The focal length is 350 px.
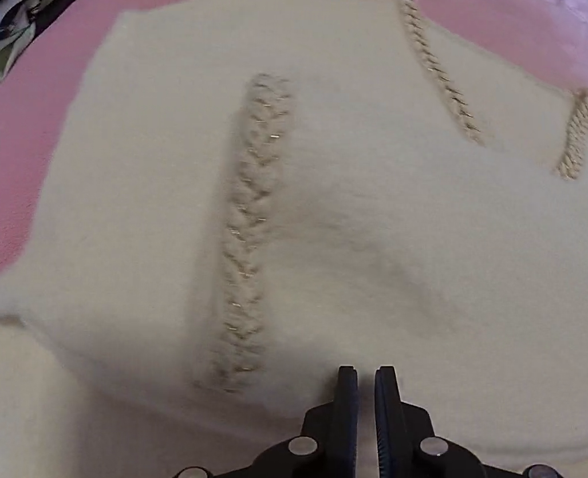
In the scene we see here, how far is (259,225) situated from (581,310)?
18.0cm

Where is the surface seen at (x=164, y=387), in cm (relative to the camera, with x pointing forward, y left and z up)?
(11.5, 5.0, -5.2)

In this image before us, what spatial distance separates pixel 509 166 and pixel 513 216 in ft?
0.121

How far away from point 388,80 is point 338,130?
6.2 centimetres

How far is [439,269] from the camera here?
0.466ft

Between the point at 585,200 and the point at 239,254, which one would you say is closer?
the point at 239,254

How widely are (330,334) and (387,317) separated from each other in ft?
0.080

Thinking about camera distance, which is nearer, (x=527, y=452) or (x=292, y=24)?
(x=527, y=452)

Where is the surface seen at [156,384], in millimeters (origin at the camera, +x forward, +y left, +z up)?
(115, 53, -51)

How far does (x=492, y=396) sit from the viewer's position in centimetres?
12.4

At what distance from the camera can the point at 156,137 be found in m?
0.151

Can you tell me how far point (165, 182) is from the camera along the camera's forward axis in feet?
0.469

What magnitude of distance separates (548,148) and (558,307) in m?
0.124

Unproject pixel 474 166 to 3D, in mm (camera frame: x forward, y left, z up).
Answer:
(173, -97, 43)

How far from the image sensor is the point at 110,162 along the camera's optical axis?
0.144 m

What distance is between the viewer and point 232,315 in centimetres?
12.4

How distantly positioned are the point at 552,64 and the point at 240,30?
31.9 centimetres

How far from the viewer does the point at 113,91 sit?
0.160 meters

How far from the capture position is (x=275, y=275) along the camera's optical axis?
132 mm

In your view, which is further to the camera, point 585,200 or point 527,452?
point 585,200

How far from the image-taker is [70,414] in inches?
4.30
